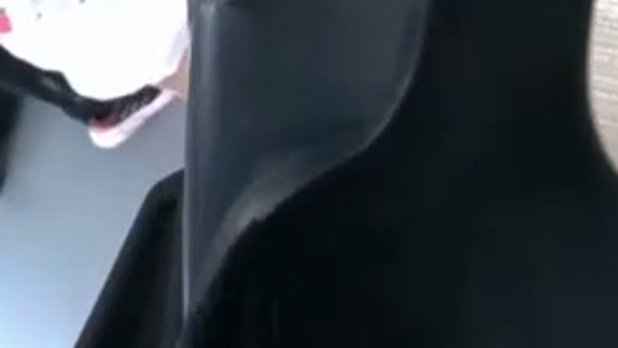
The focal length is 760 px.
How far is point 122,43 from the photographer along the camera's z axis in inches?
22.62

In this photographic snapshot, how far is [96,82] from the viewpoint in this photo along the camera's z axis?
0.589 m

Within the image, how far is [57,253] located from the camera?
1926 millimetres

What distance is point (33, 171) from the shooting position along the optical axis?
205.7 centimetres

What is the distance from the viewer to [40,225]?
199.2cm

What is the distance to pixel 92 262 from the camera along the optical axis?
1828 mm

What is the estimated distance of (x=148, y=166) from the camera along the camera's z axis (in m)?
1.753

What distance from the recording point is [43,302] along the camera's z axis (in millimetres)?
1928

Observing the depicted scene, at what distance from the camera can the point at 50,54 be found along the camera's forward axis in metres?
0.612

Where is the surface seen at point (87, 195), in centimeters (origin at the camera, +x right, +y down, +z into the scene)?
(-55.8, 5.2, 188.9)
